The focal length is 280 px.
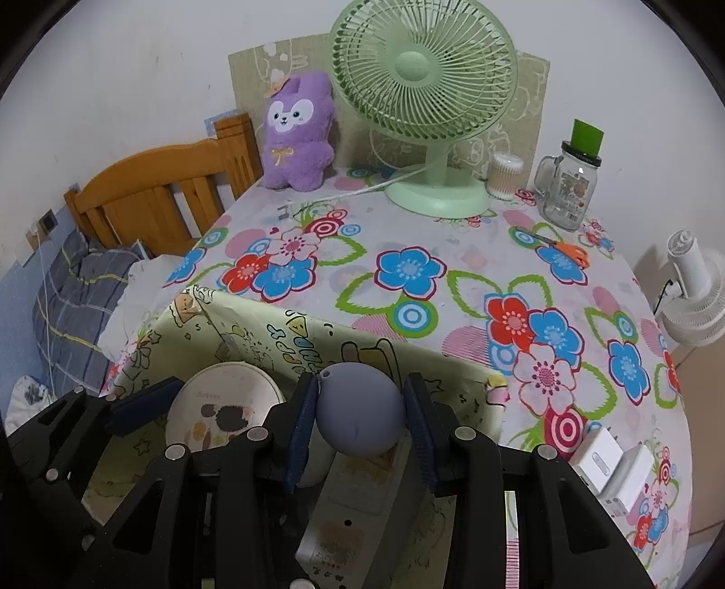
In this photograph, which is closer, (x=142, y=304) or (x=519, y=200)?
(x=142, y=304)

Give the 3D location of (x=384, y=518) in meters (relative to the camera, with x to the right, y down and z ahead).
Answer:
(0.014, 0.121, 0.128)

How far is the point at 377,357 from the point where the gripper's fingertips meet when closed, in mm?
16

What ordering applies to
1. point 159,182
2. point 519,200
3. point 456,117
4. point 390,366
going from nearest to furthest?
1. point 390,366
2. point 456,117
3. point 519,200
4. point 159,182

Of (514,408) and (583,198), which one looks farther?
(583,198)

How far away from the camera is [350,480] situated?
0.472 ft

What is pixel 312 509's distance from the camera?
0.447ft

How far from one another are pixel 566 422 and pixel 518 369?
0.070 m

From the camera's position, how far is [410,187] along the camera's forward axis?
0.391 meters

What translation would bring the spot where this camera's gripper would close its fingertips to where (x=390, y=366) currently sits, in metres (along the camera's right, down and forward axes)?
(0.013, -0.010, 0.002)

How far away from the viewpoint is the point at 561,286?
27.9cm

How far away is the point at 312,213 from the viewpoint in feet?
1.288

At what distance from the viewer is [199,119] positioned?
437 mm

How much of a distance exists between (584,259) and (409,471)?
385 millimetres

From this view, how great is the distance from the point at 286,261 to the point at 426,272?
0.536ft

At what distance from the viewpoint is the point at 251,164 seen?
483 millimetres

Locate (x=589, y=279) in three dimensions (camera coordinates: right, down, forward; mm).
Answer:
(314, -43, 286)

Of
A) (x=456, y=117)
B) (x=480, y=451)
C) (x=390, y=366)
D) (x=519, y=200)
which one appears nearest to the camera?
(x=480, y=451)

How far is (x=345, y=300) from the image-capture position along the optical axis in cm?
27.8

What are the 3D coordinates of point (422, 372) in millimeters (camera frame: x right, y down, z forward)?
(29, 29, 127)

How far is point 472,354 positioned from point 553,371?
3.35 inches

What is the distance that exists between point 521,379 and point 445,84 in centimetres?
29.6

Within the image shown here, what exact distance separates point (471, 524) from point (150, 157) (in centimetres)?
81.8

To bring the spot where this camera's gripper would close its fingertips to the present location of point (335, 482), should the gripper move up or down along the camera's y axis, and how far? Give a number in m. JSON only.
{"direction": "down", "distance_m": 0.066}

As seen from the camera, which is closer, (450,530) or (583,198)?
(450,530)

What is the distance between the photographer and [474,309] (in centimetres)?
26.4

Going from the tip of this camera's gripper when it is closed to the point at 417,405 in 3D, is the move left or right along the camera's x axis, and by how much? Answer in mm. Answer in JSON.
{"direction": "right", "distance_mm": 19}
